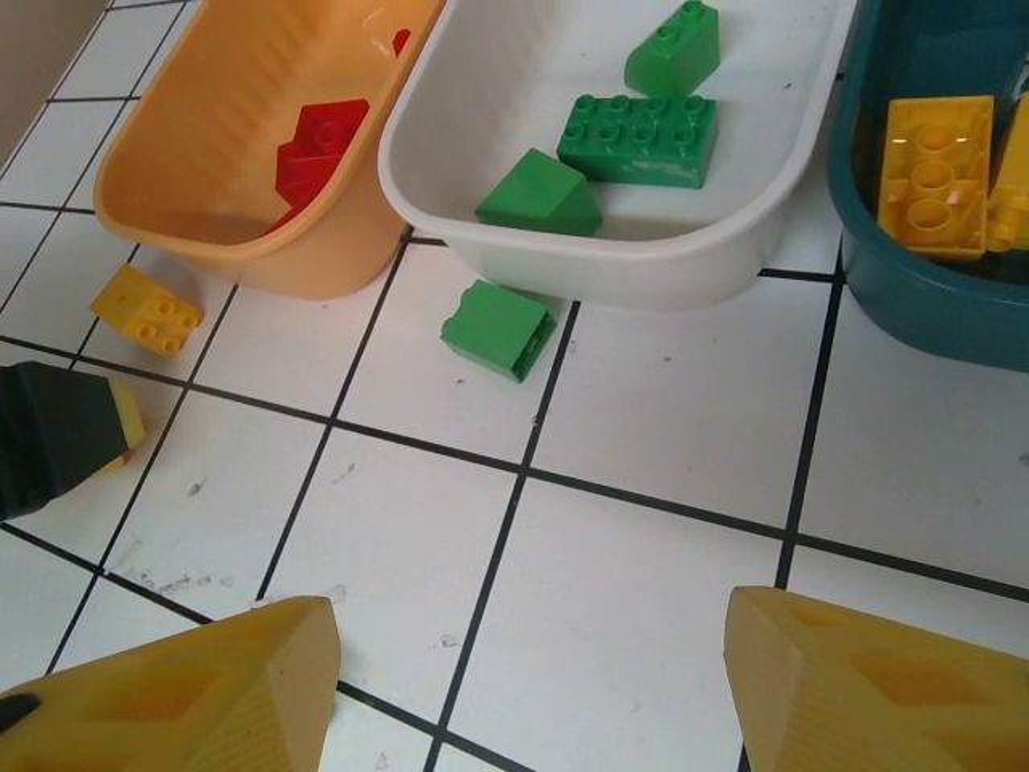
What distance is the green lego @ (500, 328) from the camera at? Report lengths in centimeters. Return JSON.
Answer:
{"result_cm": 26.5}
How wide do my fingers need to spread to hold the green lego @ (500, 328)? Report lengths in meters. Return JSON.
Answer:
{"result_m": 0.041}
